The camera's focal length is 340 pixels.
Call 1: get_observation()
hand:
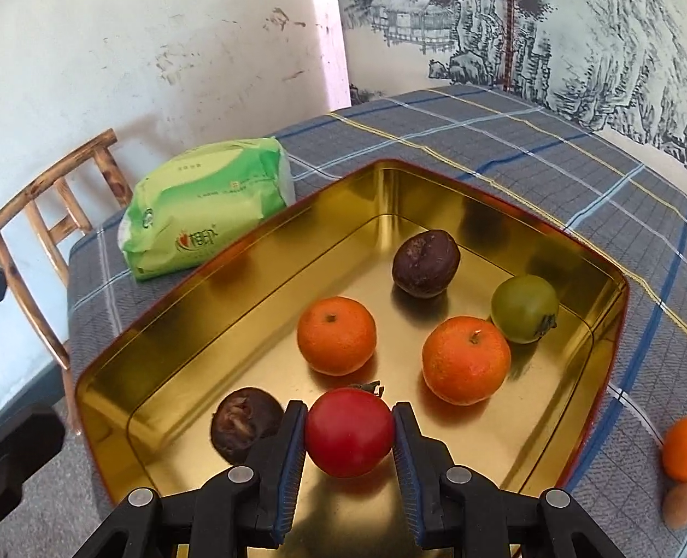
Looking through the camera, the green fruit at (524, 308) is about 148 mm away.
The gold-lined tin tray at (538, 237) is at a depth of 170 mm.
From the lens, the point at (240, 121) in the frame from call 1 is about 862 mm away.
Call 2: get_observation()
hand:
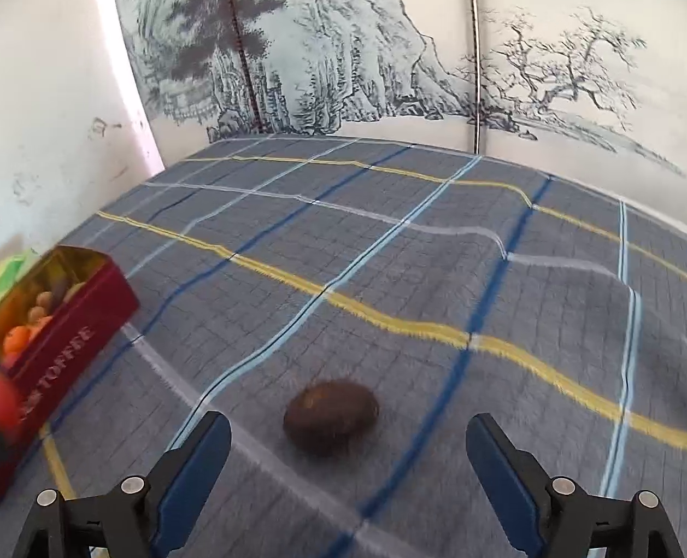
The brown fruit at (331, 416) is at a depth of 127 mm.
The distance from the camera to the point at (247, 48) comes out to 609 mm.
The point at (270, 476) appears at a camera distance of 131 mm.
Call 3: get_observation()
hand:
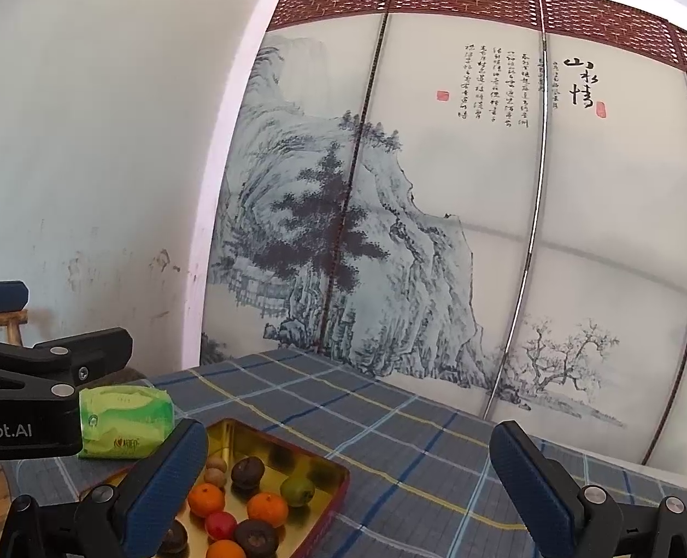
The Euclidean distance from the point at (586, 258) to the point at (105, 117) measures 1363 mm.
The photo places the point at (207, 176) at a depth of 1126 mm.
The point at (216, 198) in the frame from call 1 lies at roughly 210 mm from the camera.
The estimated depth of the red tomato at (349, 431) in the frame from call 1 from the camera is 97 mm.
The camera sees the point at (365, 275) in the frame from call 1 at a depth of 213 mm.
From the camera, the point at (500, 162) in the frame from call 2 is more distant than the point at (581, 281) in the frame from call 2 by 211 mm.
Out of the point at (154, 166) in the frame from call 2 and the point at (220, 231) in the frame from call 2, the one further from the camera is the point at (154, 166) in the frame from call 2.
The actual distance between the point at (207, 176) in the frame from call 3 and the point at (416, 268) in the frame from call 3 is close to 818 mm.
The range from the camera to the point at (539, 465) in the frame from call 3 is 70 mm.
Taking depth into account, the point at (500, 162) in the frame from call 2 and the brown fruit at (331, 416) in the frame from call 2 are 414 mm apart.
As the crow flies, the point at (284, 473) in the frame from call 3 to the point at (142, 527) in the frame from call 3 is 350 mm.
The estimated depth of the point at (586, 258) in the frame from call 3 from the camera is 656 mm.
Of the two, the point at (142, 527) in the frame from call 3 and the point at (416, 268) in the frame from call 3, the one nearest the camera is the point at (142, 527) in the frame from call 3.
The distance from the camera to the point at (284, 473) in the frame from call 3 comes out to 356 mm.
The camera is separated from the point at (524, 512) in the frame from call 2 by 57 mm.
